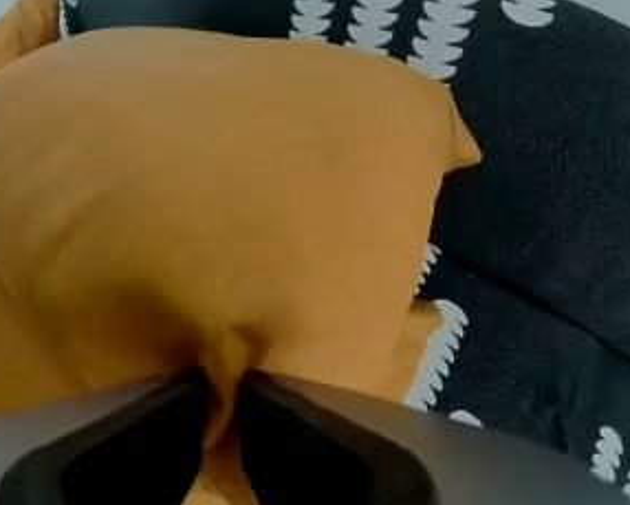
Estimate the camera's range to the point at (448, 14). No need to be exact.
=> 27 centimeters
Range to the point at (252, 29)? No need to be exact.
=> 35 centimeters
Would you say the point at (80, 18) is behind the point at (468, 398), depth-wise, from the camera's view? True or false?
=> True
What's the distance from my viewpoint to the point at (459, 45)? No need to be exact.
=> 28 centimeters
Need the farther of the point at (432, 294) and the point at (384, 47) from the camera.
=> The point at (432, 294)
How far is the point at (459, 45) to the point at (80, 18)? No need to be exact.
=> 66 centimeters
